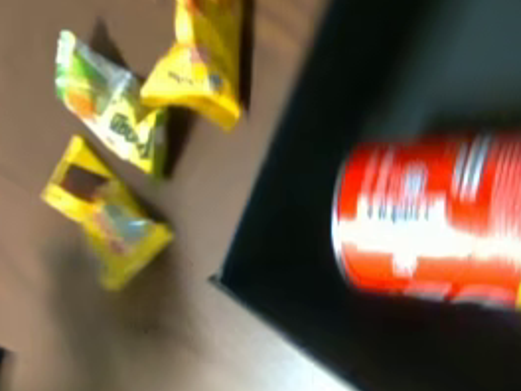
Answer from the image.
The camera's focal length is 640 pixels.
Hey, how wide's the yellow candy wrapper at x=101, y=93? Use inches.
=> Best guess: 1.7 inches.
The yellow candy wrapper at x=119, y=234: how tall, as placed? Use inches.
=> Its top is 1.1 inches up.
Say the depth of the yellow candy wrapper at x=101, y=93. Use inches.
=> It's about 17.0 inches away.
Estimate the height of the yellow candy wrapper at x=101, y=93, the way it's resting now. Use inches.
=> It's 1.0 inches tall.
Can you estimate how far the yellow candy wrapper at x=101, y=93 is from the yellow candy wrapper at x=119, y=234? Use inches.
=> roughly 3.8 inches
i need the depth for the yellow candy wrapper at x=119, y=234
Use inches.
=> Somewhere near 16.6 inches.
